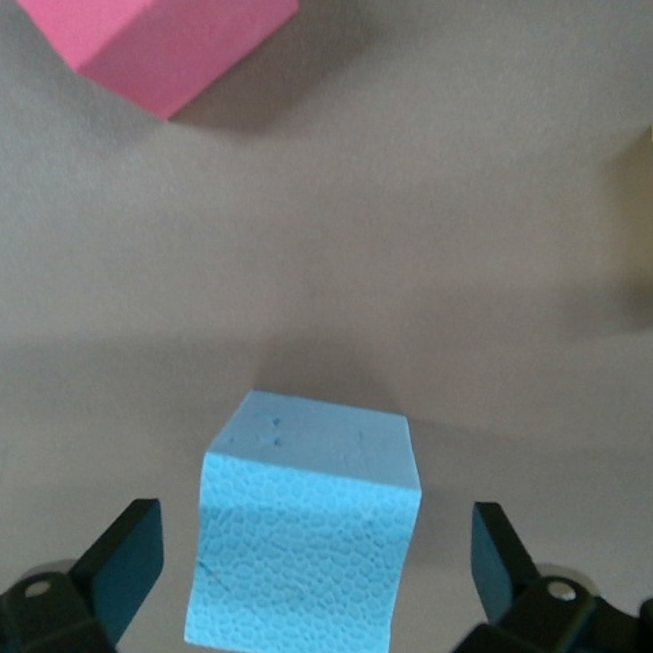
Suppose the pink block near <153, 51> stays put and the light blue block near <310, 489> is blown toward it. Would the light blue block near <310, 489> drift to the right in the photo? No
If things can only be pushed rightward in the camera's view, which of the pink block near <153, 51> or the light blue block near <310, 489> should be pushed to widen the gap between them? The light blue block
